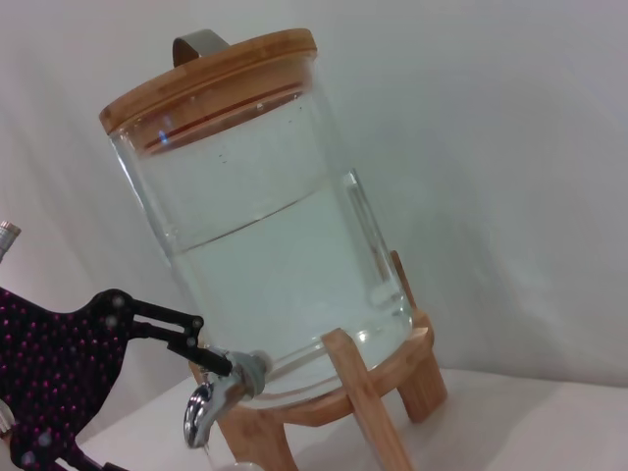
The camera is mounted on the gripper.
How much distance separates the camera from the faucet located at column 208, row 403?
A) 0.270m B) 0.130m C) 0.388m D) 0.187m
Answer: C
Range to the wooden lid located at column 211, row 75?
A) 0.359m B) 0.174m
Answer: A
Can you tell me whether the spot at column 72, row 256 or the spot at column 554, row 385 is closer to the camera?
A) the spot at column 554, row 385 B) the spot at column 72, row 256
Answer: A
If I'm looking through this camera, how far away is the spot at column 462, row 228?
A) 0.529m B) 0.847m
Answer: A
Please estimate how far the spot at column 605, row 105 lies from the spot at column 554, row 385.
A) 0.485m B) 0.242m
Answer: B
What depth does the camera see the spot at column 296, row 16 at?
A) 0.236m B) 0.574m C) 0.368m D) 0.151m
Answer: B
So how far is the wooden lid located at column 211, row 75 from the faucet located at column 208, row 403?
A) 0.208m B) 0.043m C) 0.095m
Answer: A
